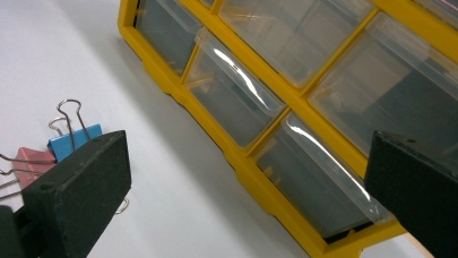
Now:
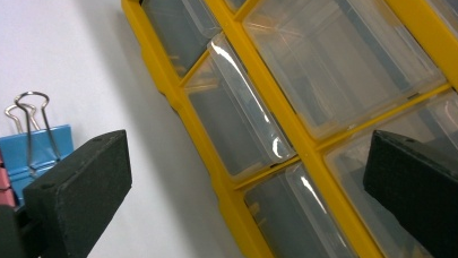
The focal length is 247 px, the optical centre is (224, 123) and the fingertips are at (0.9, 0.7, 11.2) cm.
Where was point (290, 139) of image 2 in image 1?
[278, 95]
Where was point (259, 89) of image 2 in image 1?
[245, 64]
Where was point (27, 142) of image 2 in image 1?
[71, 141]
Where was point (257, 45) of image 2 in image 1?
[235, 30]
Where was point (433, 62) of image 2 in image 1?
out of view
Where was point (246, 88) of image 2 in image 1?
[236, 65]
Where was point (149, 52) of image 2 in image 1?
[150, 63]
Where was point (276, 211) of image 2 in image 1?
[286, 169]
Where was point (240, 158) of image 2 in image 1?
[245, 132]
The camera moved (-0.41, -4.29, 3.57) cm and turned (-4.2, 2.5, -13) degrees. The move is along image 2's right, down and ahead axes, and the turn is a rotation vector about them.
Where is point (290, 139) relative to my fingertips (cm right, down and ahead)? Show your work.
Match in image 1: (278, 95)
Lens distortion: small
With the camera's turn undone = (278, 95) rotated by (4.2, -2.5, 13) degrees = (274, 89)
Disparity in y = 89 - 139 = -50 px
Pixels from centre = 89 - 123 = -34 px
Depth = (focal length * move down - pixels from centre * move ahead) / disparity = (247 * (-4.29) - (-34) * 3.57) / (-50) = (-1059.63 - (-121.38)) / (-50) = -938.25 / (-50) = 18.8 cm
Right of the camera = (x - centre x) * depth / focal length = (290 - 224) * 18.8 / 247 = 5.0 cm
Down from the camera = (y - centre y) * depth / focal length = (139 - 123) * 18.8 / 247 = 1.2 cm
From the fingertips = (right, down, depth) - fingertips = (5.0, 1.2, 18.8) - (0.9, 0.7, 11.2) = (4.1, 0.5, 7.6) cm
Would the fingertips close on that exact spot? no
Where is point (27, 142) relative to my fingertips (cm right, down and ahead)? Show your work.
Match in image 1: (71, 141)
Lens distortion: small
With the camera's turn undone = (71, 141) rotated by (4.2, -2.5, 13) degrees = (57, 86)
Disparity in y = 86 - 142 = -56 px
Pixels from centre = 86 - 123 = -37 px
Depth = (focal length * move down - pixels from centre * move ahead) / disparity = (247 * (-4.29) - (-37) * 3.57) / (-56) = (-1059.63 - (-132.09)) / (-56) = -927.54 / (-56) = 16.6 cm
Right of the camera ~ -13.4 cm
Down from the camera ~ 1.3 cm
From the fingertips = (right, down, depth) - fingertips = (-13.4, 1.3, 16.6) - (0.9, 0.7, 11.2) = (-14.3, 0.6, 5.4) cm
Would the fingertips close on that exact spot? no
